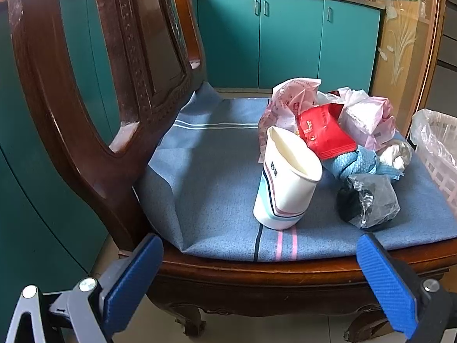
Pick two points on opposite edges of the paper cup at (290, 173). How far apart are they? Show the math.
Actual size ≈ 9.6 cm
Opposite edges: (280, 230), (297, 134)
Size in pixels = √((297 - 280)² + (230 - 134)²) = 97 px
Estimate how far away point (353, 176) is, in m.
0.234
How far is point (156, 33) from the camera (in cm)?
26.4
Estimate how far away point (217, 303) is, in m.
0.245
